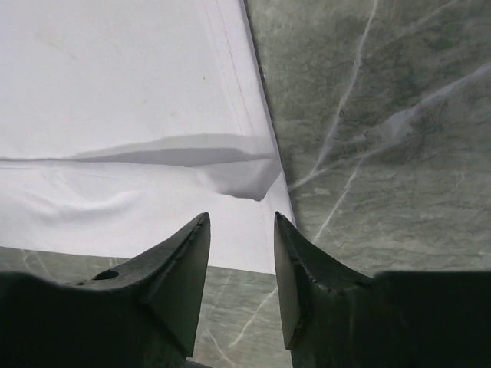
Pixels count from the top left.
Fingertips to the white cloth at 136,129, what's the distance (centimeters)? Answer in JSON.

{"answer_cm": 8.7}

